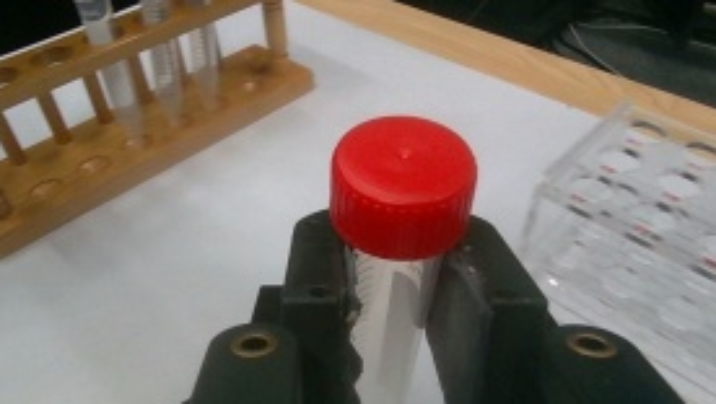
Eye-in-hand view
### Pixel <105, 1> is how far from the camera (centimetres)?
29.5 cm

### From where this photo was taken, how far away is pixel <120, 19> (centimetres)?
31.9 cm

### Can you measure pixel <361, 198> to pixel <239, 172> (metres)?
0.295 m

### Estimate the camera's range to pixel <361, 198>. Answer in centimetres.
6.4 cm

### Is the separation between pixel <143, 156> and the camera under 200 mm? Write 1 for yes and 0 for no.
0

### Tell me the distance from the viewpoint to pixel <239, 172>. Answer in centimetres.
34.9 cm

